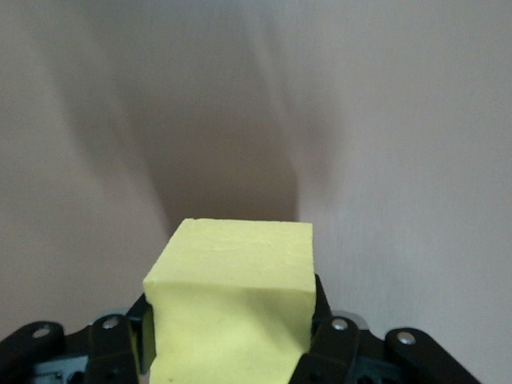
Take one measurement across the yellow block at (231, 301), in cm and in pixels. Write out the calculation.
Real size ≈ 5.9 cm
Edges: (148, 301), (314, 301)
Size in pixels = 314 − 148 = 166 px
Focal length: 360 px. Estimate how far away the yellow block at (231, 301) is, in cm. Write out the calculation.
Depth = focal length × real size / size in pixels = 360 × 5.9 / 166 = 12.8 cm
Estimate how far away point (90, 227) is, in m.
0.21
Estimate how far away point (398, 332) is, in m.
0.11
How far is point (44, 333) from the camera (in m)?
0.10
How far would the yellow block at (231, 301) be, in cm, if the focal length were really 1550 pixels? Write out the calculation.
Depth = focal length × real size / size in pixels = 1550 × 5.9 / 166 = 55.1 cm
